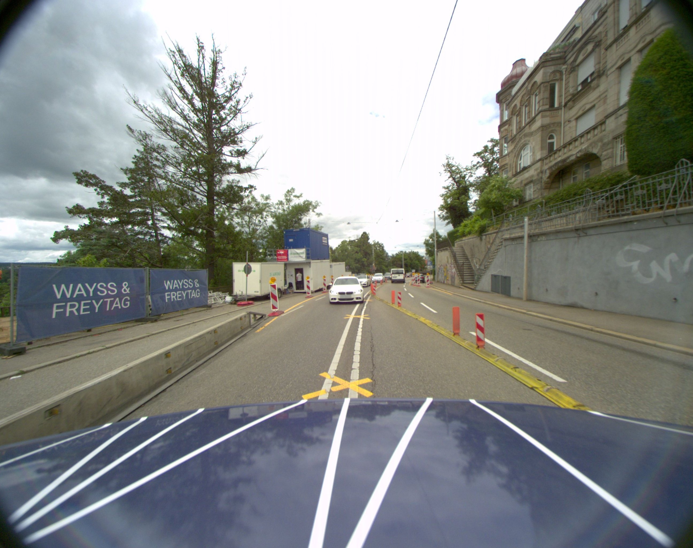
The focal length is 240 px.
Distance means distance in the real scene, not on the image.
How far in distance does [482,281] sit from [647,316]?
1044 centimetres

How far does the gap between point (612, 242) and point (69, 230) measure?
929 inches

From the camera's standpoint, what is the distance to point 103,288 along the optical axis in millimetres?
7404

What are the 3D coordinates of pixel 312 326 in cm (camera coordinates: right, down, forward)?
(-119, 164, 811)

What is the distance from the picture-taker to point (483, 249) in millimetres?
20028

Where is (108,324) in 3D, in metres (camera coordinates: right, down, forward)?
(-7.48, 1.50, 7.60)

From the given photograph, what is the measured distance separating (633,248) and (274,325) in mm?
10931

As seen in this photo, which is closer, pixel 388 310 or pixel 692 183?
pixel 692 183

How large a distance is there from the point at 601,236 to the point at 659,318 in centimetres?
272

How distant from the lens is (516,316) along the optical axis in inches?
358

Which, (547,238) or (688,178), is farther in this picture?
(547,238)

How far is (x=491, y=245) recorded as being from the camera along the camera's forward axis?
1839 centimetres

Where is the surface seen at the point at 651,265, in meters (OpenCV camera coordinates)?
(8.03, -0.31, 6.43)

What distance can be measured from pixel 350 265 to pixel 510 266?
3895 cm

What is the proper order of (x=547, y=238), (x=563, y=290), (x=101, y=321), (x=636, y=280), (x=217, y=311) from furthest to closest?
1. (x=217, y=311)
2. (x=547, y=238)
3. (x=563, y=290)
4. (x=101, y=321)
5. (x=636, y=280)

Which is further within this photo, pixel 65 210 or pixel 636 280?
pixel 65 210

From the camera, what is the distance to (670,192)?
21.4 feet

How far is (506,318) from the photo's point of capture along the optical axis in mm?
8869

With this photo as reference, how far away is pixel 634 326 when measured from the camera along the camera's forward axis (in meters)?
6.33

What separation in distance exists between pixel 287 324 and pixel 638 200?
38.7 feet

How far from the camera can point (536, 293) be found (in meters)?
10.9

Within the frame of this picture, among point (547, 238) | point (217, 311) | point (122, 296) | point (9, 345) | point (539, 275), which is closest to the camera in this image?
point (9, 345)

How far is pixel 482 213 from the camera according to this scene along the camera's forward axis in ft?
78.2
